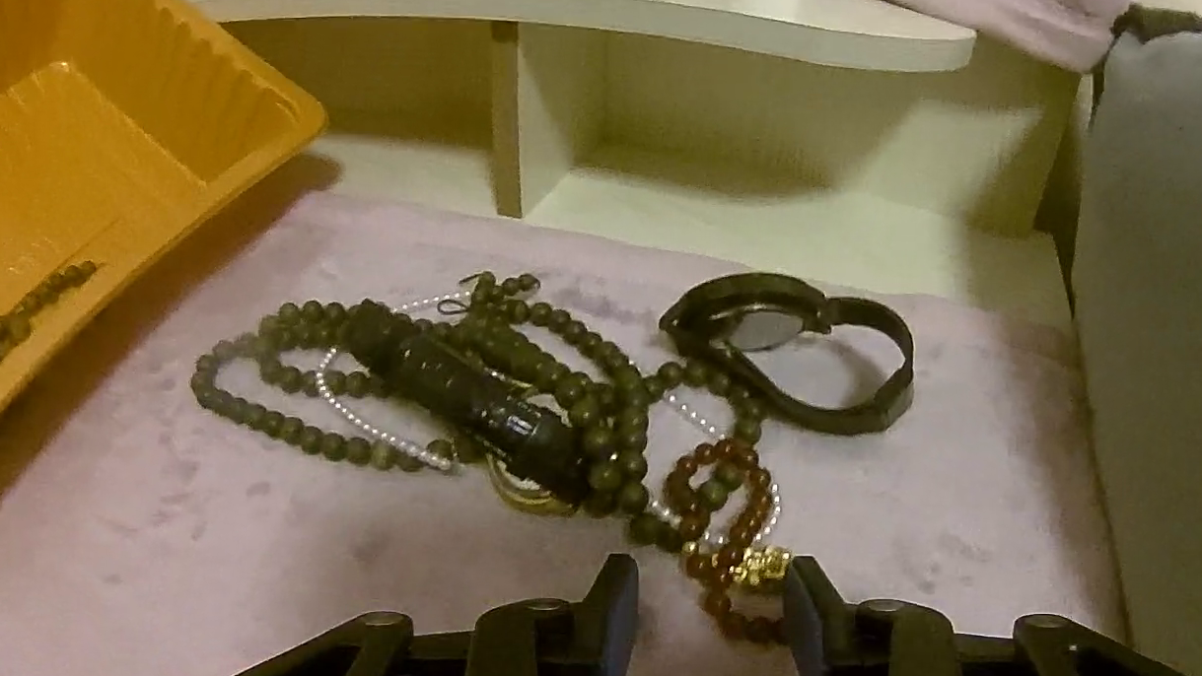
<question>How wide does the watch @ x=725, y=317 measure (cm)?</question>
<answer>Roughly 4cm.</answer>
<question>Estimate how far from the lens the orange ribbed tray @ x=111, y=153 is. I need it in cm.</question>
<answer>The depth is 26cm.</answer>
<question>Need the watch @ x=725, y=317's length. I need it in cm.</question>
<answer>8cm.</answer>
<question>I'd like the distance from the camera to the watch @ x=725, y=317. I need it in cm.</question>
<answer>22cm.</answer>
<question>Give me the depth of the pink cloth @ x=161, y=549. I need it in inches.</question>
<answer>Depth: 6in.</answer>
